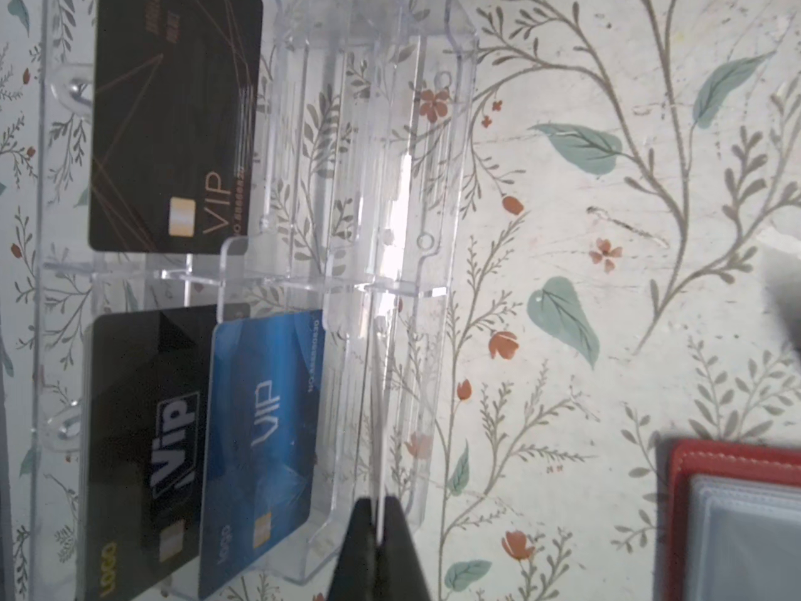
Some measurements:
Check the length of the blue card at 259,444. Give it in mm. Leave out the unit.

87

distance from the black card at 174,80 to the blue card at 259,444 (mm)? Leave out the unit.

113

